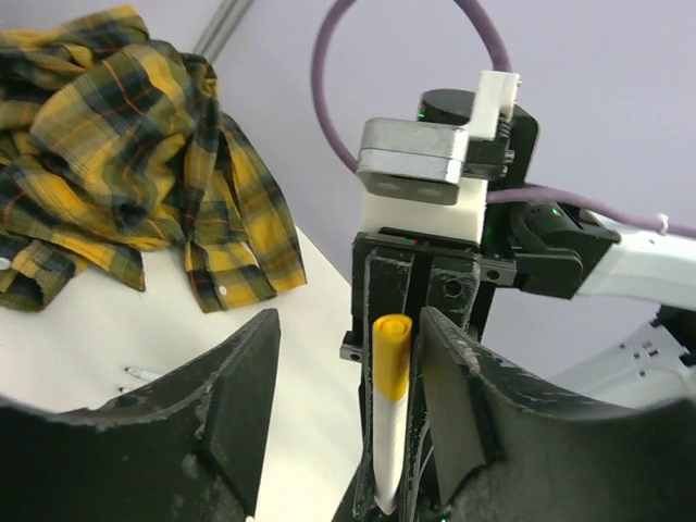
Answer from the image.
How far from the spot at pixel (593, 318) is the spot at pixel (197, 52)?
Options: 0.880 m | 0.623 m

0.880 m

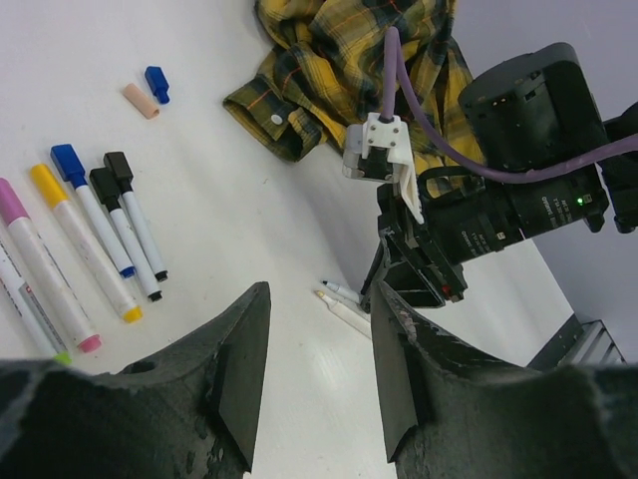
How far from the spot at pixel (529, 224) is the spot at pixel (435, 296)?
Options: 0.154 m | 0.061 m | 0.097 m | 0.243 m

0.097 m

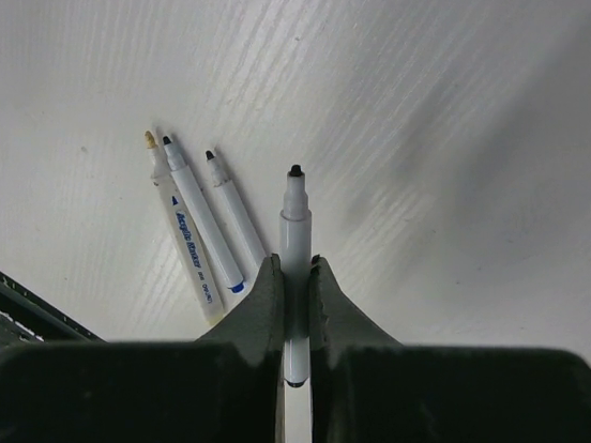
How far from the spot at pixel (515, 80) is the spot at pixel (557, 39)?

0.016 m

